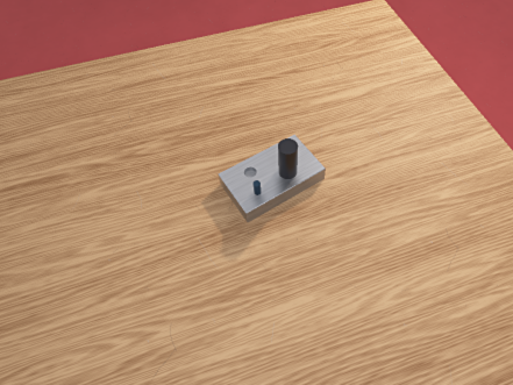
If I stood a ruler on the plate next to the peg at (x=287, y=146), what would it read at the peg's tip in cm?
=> ~4 cm
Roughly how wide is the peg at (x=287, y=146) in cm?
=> ~2 cm
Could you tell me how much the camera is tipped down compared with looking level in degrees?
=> ~57 deg
